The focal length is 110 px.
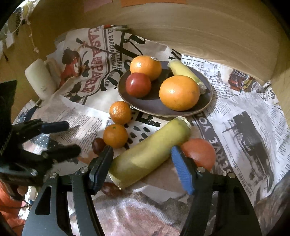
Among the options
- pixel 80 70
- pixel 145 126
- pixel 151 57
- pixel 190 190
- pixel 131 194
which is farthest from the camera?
pixel 80 70

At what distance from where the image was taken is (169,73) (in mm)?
251

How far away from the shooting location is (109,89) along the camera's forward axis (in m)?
0.24

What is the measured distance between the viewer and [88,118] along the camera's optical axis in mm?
197

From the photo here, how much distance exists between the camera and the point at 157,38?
0.28 meters

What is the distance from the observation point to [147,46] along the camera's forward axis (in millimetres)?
259

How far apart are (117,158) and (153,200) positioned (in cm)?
6.5

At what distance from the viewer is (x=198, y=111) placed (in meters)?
0.16

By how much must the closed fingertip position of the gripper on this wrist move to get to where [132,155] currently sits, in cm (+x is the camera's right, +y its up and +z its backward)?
(-1.1, 0.0, 1.7)

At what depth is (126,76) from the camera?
0.780 ft

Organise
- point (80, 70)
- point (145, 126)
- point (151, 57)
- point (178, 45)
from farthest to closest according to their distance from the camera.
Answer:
point (80, 70), point (178, 45), point (151, 57), point (145, 126)

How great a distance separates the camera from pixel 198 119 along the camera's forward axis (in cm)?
16.9

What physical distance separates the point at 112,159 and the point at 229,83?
13.80 inches

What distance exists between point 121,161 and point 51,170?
0.13 metres

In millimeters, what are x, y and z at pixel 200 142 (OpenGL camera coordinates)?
(64, -25, -110)

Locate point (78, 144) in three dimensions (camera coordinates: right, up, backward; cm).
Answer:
(-10.4, -3.9, -15.9)

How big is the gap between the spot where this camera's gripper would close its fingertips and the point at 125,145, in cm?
3.7

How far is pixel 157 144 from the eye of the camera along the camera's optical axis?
118mm

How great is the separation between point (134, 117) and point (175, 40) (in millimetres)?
271

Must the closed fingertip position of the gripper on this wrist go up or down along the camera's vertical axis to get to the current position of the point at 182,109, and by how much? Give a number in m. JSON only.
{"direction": "up", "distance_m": 0.053}

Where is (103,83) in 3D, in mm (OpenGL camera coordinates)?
(-97, 94, -263)

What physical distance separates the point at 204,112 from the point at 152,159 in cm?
13.4

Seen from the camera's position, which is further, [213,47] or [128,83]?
[213,47]

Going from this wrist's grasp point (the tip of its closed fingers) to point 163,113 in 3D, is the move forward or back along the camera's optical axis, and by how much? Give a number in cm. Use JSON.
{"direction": "forward", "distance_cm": 3.7}

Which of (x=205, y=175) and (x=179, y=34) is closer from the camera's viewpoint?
(x=205, y=175)

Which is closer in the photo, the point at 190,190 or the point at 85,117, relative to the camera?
the point at 190,190

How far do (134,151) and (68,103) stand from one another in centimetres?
21.7
